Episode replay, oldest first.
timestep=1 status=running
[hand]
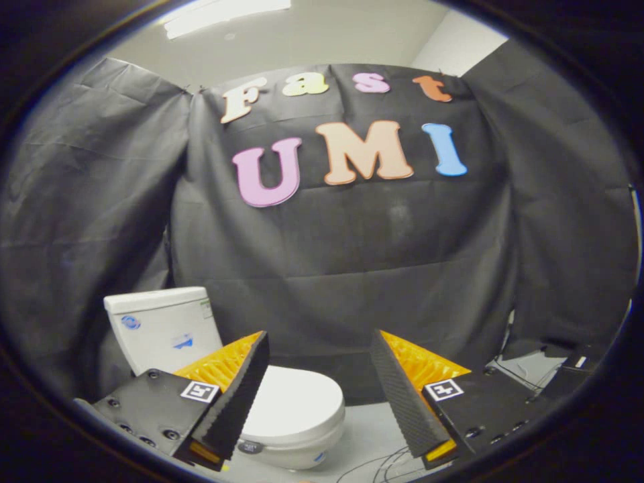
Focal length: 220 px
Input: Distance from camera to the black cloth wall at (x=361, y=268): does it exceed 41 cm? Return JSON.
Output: {"result": true}
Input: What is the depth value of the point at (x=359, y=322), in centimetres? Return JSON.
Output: {"result_cm": 76.6}
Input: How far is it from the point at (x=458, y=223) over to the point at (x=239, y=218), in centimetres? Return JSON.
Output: {"result_cm": 87.2}
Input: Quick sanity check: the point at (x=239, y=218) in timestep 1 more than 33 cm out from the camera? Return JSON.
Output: {"result": true}
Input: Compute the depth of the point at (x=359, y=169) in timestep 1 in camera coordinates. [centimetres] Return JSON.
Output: {"result_cm": 76.3}
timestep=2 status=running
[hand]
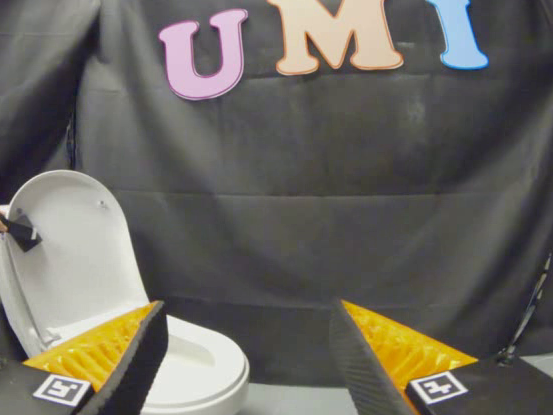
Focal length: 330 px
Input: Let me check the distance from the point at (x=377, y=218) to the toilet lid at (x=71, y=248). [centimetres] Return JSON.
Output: {"result_cm": 76.8}
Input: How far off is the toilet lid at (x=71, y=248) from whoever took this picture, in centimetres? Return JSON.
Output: {"result_cm": 63.4}
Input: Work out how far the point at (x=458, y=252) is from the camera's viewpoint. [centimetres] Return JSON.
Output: {"result_cm": 83.1}
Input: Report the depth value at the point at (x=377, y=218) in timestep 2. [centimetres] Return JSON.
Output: {"result_cm": 85.5}
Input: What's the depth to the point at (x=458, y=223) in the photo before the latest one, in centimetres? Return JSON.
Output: {"result_cm": 75.1}
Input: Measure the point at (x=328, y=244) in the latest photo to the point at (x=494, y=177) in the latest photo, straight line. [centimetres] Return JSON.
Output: {"result_cm": 53.0}
